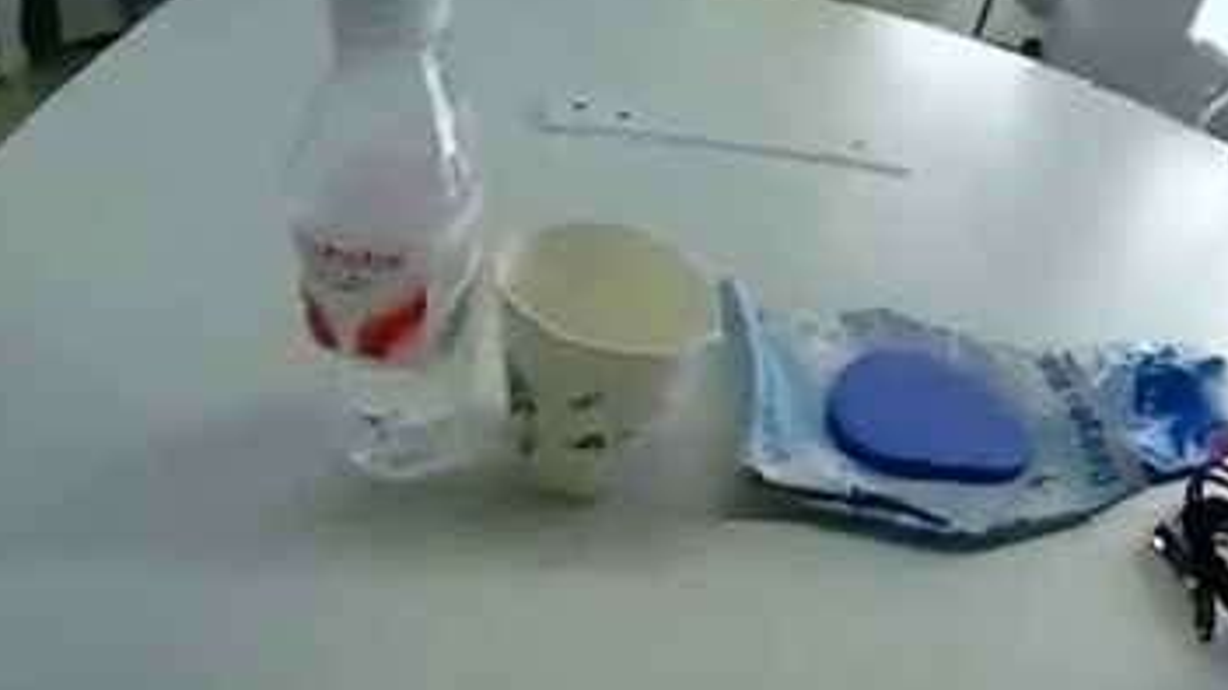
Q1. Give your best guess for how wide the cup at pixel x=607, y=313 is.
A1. 0.057 m

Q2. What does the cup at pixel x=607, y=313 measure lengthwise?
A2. 0.096 m

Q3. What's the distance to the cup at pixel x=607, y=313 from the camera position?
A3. 0.254 m

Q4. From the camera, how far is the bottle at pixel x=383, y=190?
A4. 0.178 m

